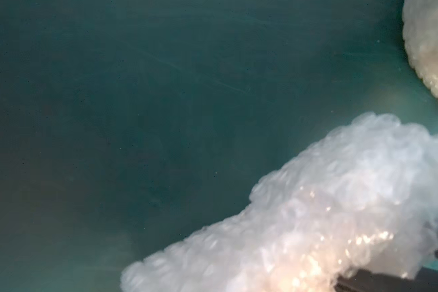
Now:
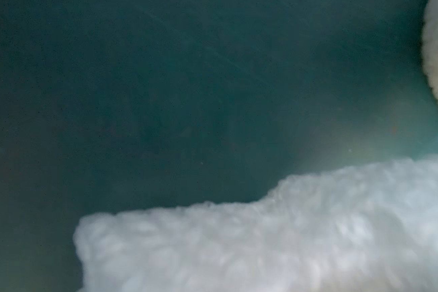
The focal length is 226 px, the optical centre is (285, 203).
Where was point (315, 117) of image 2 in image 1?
[310, 122]
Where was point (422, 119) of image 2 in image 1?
[417, 109]
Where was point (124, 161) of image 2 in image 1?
[157, 178]
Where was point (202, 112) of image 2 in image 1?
[213, 131]
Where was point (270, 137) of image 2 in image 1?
[272, 144]
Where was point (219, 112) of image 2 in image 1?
[227, 129]
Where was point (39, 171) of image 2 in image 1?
[97, 191]
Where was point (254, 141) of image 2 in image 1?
[259, 149]
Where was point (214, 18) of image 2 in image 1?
[216, 56]
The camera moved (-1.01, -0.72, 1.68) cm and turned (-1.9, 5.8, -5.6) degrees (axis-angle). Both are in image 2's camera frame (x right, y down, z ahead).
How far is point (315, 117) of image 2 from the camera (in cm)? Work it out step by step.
In image 1: (310, 122)
Lens distortion: small, but non-square pixels can throw off triangulation
Depth by eye ≈ 12.7 cm
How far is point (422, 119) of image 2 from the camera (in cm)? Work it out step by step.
In image 1: (417, 109)
Lens distortion: small, but non-square pixels can throw off triangulation
Depth by eye ≈ 16.9 cm
